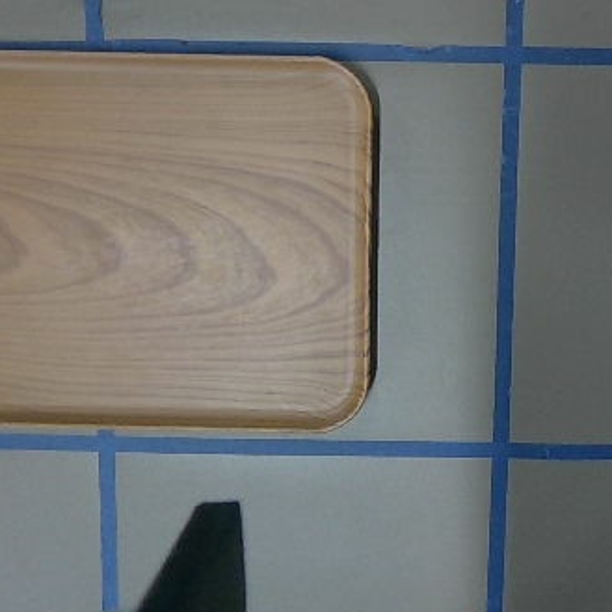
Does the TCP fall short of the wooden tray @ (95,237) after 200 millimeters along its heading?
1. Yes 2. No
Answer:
1
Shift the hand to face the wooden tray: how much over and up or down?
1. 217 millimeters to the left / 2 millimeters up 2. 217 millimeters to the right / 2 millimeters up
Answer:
1
